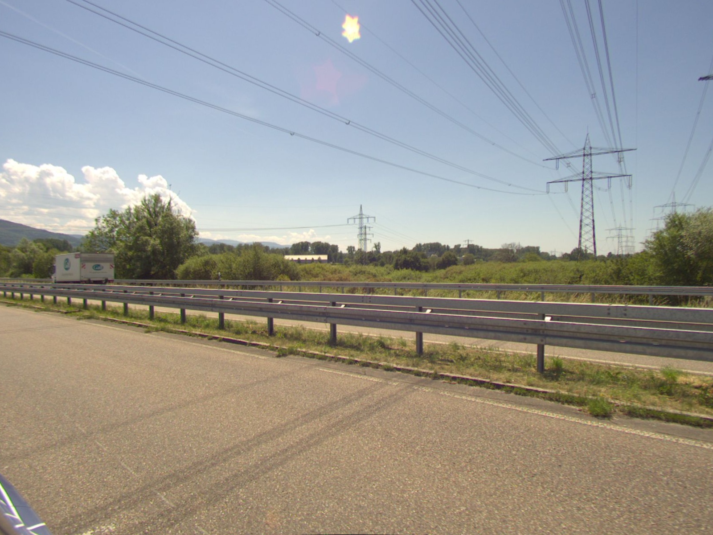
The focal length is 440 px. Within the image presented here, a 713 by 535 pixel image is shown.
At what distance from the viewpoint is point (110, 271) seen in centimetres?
3528

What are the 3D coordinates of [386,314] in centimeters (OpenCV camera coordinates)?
(48, 75, 740)

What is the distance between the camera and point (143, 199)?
65.3 metres

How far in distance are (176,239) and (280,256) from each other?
16366mm

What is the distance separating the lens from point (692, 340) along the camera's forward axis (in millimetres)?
4808

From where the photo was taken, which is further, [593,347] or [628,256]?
[628,256]

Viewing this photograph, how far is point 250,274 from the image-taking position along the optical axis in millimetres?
49161

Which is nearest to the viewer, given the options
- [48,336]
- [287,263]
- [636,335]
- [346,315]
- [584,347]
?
[636,335]

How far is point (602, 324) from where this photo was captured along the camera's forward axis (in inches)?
208

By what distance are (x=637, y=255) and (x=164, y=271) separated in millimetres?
58644

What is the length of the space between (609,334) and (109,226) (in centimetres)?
8450

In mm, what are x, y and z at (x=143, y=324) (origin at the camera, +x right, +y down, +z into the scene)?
(-5857, 1520, 12137)

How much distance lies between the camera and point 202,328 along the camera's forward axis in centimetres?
1144

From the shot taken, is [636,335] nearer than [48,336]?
Yes

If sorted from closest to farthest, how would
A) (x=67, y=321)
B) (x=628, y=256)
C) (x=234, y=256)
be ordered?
1. (x=67, y=321)
2. (x=628, y=256)
3. (x=234, y=256)

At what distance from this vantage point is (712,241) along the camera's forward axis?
92.7ft

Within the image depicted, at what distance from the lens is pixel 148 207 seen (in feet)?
211

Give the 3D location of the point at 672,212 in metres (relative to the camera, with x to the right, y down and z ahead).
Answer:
(22.19, -3.78, 31.47)

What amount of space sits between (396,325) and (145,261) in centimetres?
6056

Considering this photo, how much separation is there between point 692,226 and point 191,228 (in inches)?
2271

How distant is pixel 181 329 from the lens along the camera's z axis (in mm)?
10880

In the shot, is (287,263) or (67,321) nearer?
(67,321)

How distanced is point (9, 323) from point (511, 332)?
49.0 ft
